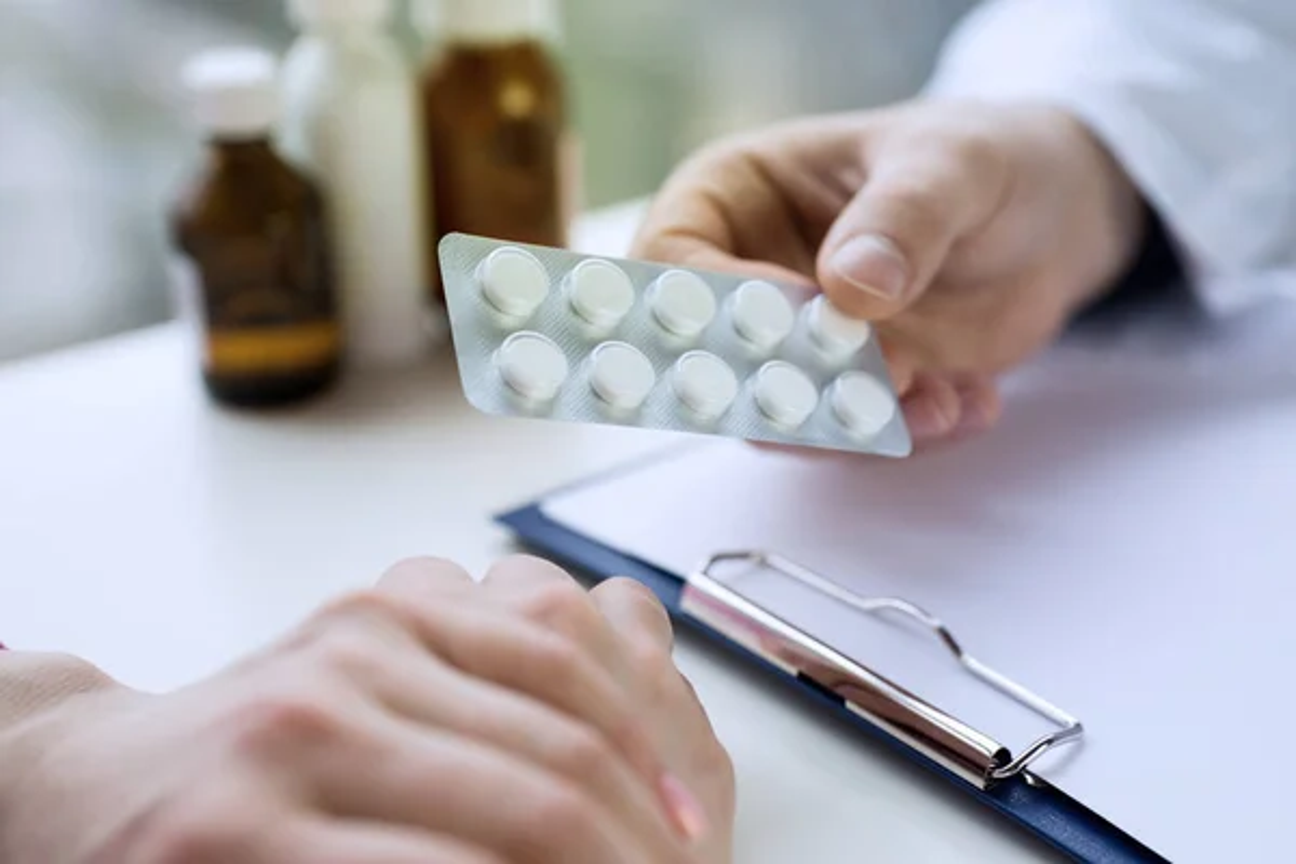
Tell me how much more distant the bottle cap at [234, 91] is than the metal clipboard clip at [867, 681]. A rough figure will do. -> 131 mm.
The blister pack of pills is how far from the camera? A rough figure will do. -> 472 mm.
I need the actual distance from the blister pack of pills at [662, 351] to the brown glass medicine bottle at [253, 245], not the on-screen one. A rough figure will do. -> 168 mm.
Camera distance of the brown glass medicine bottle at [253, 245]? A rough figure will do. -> 595 mm.
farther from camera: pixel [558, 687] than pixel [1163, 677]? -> No.
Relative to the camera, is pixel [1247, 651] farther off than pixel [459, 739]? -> Yes.
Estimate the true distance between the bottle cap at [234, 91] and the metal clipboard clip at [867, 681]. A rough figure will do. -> 246 mm.
